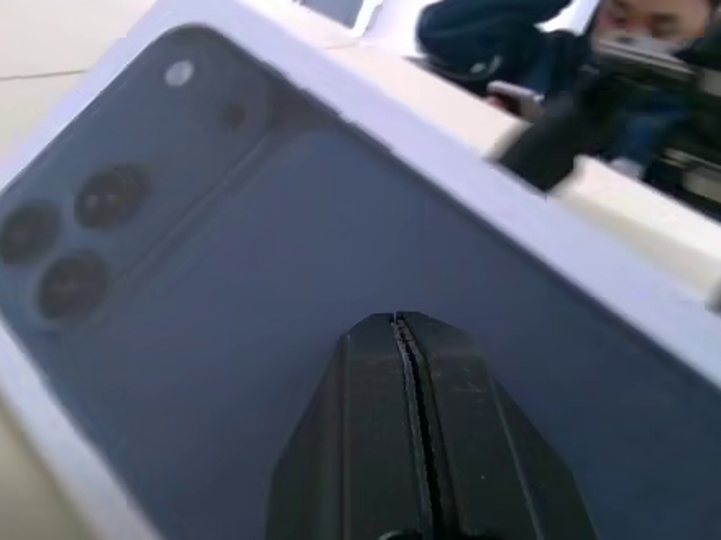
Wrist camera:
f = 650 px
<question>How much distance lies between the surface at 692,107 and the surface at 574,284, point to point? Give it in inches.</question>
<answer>4.4</answer>
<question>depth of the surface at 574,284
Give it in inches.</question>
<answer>4.0</answer>
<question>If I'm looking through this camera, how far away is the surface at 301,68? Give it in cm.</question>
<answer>13.6</answer>
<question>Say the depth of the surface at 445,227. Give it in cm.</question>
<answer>11.2</answer>
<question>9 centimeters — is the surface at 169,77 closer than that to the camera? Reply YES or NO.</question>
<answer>NO</answer>
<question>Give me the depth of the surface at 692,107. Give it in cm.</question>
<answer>18.4</answer>
